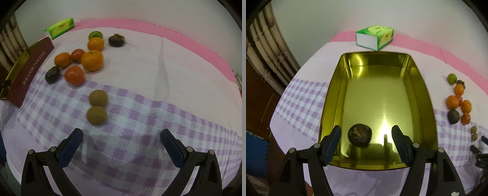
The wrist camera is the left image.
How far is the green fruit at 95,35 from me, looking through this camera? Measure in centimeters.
17.6 centimeters

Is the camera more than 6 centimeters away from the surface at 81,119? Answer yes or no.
Yes

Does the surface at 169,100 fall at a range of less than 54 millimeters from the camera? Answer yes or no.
No

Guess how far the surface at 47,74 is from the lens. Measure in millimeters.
132 millimeters

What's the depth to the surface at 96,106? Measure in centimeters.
11.0 centimeters

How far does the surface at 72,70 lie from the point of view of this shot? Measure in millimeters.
124 millimeters

